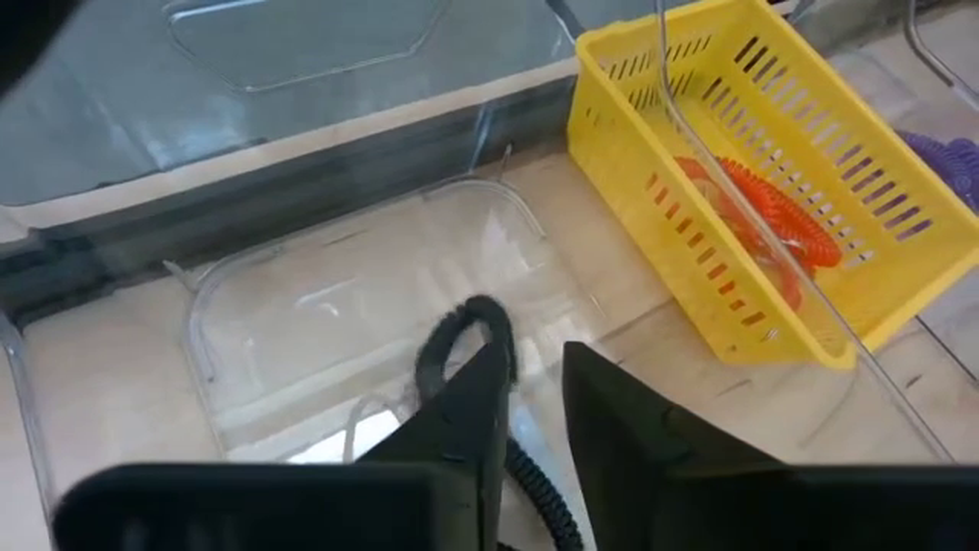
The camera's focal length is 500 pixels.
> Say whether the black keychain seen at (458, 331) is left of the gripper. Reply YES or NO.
YES
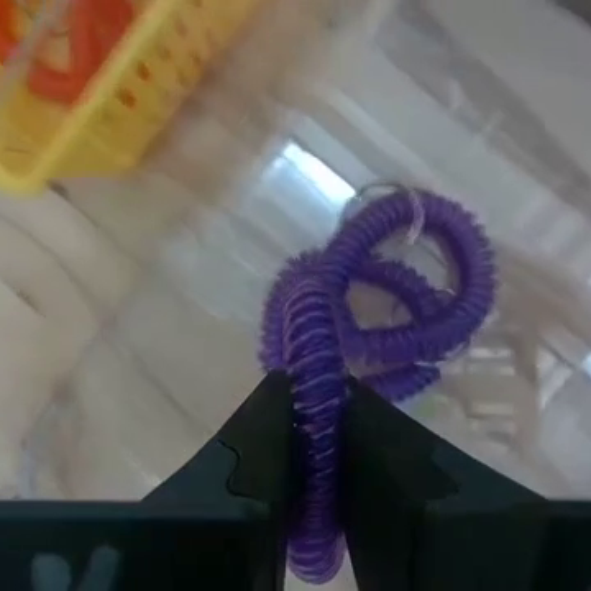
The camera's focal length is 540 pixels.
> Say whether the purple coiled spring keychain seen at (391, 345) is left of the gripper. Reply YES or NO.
NO
